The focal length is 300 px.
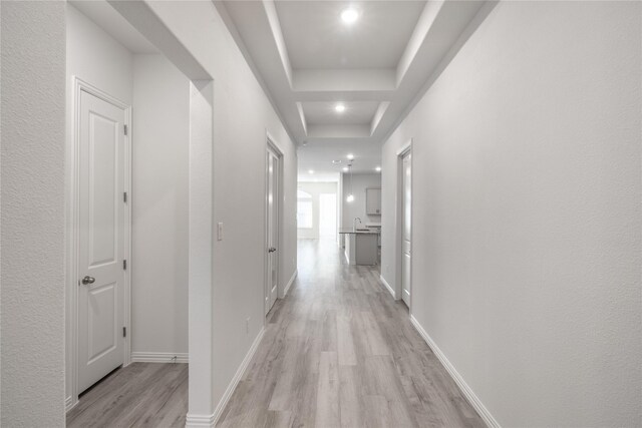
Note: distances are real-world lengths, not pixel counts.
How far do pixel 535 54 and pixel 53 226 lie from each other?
2027 mm

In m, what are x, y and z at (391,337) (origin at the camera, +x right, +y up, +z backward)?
(0.76, -1.32, -3.26)

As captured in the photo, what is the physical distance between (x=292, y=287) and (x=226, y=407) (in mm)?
3302

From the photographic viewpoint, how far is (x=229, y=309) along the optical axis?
2.18m

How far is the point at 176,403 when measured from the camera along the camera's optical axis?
2.12 metres

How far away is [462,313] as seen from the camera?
2.28 meters

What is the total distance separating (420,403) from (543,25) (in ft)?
7.60

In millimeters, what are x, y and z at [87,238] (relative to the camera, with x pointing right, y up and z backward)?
(-1725, -178, -2254)

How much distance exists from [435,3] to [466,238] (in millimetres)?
1648

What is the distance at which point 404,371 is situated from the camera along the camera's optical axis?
2.54m

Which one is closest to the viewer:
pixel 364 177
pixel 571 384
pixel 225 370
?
pixel 571 384

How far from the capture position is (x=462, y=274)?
228cm

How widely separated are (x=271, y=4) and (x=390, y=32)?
3.56ft

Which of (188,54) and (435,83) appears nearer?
(188,54)

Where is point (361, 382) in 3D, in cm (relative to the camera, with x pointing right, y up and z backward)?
(32, -131, -238)

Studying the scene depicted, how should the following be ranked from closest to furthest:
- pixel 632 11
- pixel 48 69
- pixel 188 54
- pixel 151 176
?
1. pixel 48 69
2. pixel 632 11
3. pixel 188 54
4. pixel 151 176

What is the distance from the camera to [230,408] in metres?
2.05

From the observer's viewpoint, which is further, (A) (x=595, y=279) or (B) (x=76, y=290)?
(B) (x=76, y=290)

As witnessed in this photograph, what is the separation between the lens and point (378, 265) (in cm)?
778

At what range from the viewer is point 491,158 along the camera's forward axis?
6.19ft

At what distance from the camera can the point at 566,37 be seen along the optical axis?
1.28 meters

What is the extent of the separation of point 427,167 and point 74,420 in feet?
11.2

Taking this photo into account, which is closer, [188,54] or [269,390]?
[188,54]
